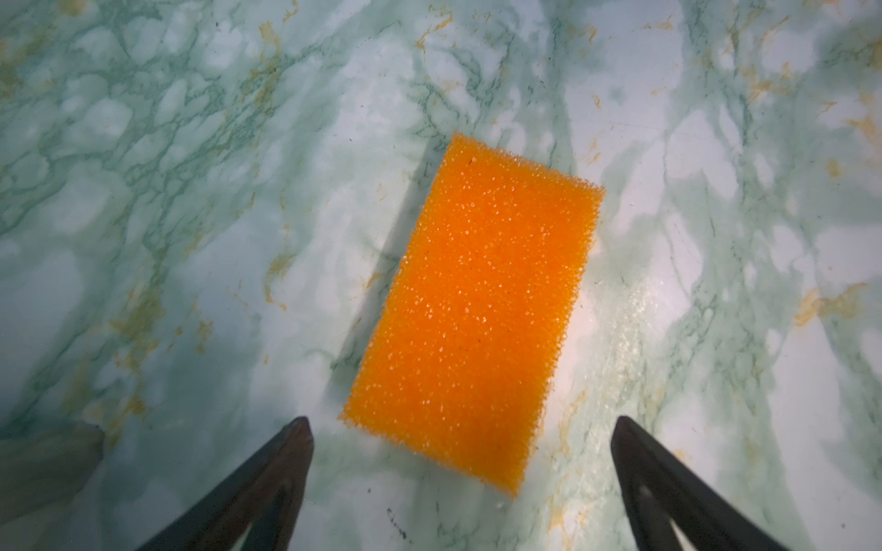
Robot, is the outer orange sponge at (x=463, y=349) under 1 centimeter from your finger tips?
no
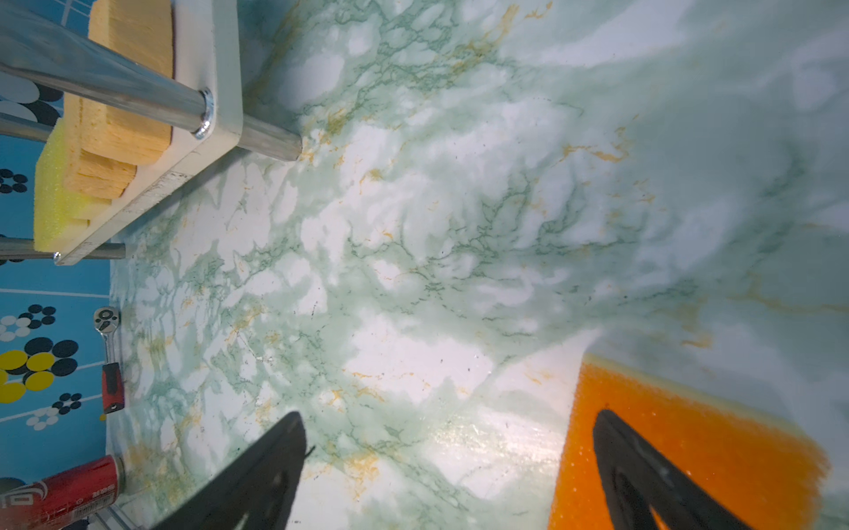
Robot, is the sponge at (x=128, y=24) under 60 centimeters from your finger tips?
yes
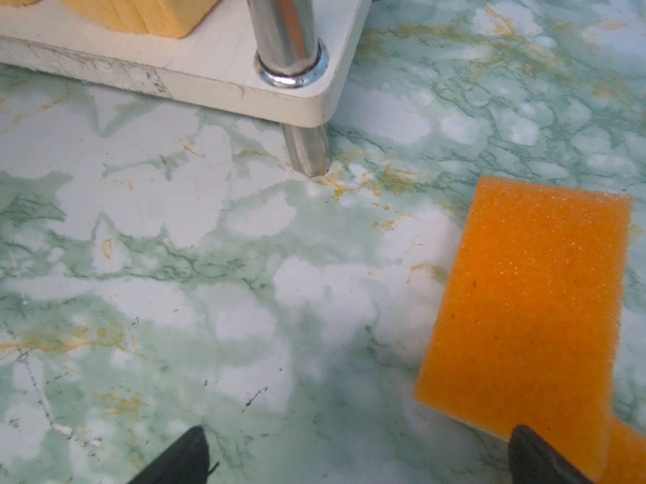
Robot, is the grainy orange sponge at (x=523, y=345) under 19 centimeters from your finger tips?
yes
